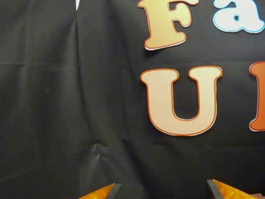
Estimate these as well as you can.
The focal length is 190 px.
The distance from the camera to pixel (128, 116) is 0.86 m.
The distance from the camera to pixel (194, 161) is 0.72 m.
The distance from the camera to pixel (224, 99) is 0.66 m.
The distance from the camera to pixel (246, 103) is 0.62 m.
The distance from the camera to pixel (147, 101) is 0.81 m.
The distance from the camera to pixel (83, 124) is 0.85 m.
